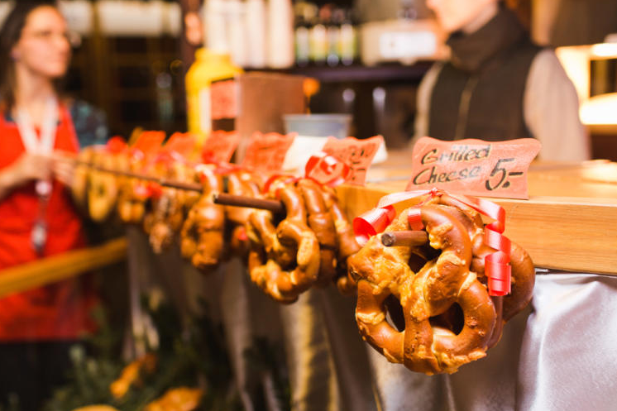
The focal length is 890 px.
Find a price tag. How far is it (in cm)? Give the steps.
Pixel: (475, 165)
Edges: (413, 165), (528, 167)
Apparent span = sqrt((528 - 413)^2 + (167 - 165)^2) = 115 px
Physical span ≈ 12.0 cm
Depth = focal length * physical span / apparent span = 890 * 12.0 / 115 = 92.9 cm
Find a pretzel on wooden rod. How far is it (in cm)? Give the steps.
Pixel: (434, 289)
Edges: (391, 360), (479, 215)
Apparent span = sqrt((479 - 391)^2 + (360 - 215)^2) = 170 px
Physical span ≈ 16.2 cm
Depth = focal length * physical span / apparent span = 890 * 16.2 / 170 = 84.8 cm
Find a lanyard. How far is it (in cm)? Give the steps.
Pixel: (39, 150)
Edges: (40, 255), (49, 98)
Apparent span = sqrt((49 - 40)^2 + (255 - 98)^2) = 157 px
Physical span ≈ 37.0 cm
Depth = focal length * physical span / apparent span = 890 * 37.0 / 157 = 209.7 cm
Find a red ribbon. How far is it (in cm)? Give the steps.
Pixel: (416, 222)
Edges: (376, 206), (509, 250)
Apparent span = sqrt((509 - 376)^2 + (250 - 206)^2) = 140 px
Physical span ≈ 13.6 cm
Depth = focal length * physical span / apparent span = 890 * 13.6 / 140 = 86.5 cm
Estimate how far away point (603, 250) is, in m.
0.90
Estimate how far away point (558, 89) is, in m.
1.88
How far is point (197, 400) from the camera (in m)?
1.63
